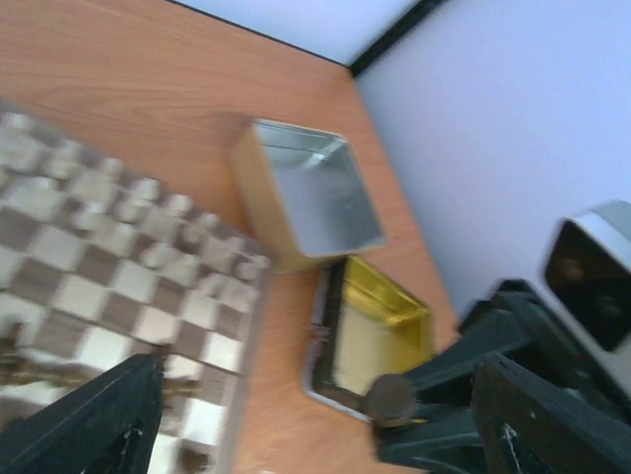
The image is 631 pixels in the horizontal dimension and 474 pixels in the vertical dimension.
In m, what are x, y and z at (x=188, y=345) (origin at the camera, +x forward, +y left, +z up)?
(0.326, 0.105, -0.091)

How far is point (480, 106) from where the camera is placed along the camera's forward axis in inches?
28.02

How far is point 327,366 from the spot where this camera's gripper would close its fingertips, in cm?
31.7

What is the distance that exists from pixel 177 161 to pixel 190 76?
0.141 m

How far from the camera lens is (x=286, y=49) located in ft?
2.236

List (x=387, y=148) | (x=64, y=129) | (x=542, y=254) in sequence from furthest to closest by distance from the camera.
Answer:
1. (x=387, y=148)
2. (x=542, y=254)
3. (x=64, y=129)

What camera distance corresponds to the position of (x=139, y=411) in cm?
8.3

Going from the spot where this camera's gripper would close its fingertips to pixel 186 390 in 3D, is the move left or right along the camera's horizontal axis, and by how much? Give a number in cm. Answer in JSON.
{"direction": "left", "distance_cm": 10.1}

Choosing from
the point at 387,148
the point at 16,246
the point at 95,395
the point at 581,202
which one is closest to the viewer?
the point at 95,395

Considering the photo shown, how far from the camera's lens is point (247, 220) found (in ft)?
1.516

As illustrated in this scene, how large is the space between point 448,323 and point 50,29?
2.235 feet

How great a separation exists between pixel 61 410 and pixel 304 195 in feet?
1.635

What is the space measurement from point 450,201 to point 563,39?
32.0cm

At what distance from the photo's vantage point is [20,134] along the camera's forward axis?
30.0cm

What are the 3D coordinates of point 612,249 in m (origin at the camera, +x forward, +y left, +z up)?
(0.126, -0.100, -0.004)

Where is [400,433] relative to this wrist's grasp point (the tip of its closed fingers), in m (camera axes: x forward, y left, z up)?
(0.052, -0.033, -0.040)

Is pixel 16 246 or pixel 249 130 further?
pixel 249 130

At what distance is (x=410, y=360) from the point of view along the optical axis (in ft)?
1.762

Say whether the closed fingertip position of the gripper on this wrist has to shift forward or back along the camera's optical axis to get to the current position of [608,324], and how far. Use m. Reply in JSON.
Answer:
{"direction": "forward", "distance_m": 0.045}

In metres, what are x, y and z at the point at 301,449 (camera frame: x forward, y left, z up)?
(0.386, 0.011, -0.213)

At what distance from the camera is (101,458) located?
0.074 meters

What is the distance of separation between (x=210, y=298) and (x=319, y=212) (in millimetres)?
246

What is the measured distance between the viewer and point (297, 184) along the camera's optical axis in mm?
552

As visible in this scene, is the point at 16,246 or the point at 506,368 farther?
the point at 16,246

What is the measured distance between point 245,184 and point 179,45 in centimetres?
21.2

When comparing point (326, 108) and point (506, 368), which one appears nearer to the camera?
point (506, 368)

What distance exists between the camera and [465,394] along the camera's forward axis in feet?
0.586
